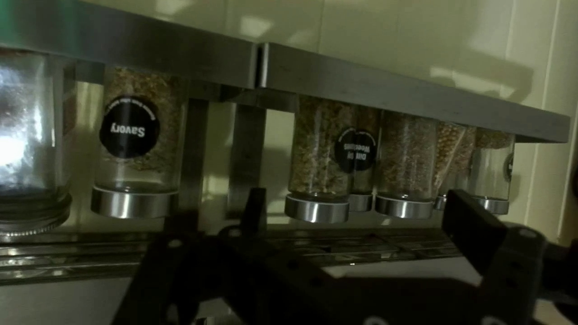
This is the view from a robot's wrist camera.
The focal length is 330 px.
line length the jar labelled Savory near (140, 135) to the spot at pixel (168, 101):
0.9 inches.
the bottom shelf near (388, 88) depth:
8.6 inches.
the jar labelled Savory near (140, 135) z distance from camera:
6.6 inches.
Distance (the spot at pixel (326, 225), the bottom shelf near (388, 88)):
5.6 inches.
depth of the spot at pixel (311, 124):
8.5 inches.
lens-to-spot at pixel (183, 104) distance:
7.4 inches.
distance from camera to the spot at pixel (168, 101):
6.9 inches.
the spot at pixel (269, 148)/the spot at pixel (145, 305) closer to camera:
The spot at pixel (145, 305).
